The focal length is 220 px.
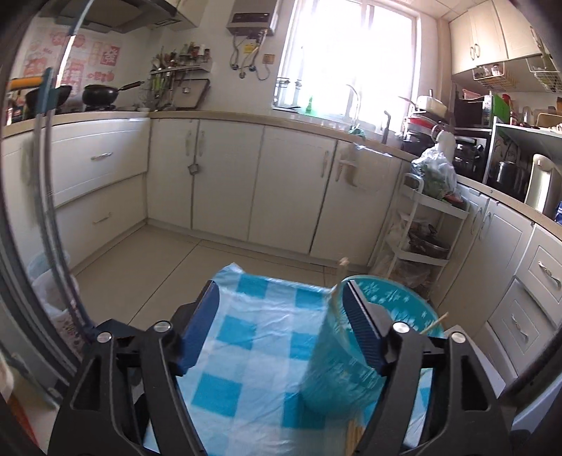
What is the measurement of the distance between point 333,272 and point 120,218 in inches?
52.31

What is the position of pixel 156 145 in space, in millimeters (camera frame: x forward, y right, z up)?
(1078, -735, 499)

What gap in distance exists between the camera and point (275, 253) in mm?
1289

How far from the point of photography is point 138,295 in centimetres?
80.1

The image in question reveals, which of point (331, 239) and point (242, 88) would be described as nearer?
point (331, 239)

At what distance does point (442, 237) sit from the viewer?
977mm

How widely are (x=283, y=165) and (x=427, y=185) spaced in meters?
0.711

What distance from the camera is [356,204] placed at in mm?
1096

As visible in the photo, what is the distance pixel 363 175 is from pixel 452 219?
1.970 feet

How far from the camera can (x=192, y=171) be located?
3.653 feet

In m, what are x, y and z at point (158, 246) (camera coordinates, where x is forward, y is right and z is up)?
(1.160, -0.731, -0.111)

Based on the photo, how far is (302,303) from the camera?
0.393 metres

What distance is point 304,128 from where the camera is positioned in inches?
38.73

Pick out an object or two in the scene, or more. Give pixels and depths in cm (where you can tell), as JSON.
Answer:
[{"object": "basket", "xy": [351, 350], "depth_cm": 13.8}, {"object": "wire trolley", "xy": [425, 238]}]

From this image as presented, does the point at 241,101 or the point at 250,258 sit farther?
the point at 241,101

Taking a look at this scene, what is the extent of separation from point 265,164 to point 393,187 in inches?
27.44

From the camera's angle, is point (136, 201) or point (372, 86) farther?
point (372, 86)

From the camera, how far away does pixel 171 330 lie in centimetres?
6.8
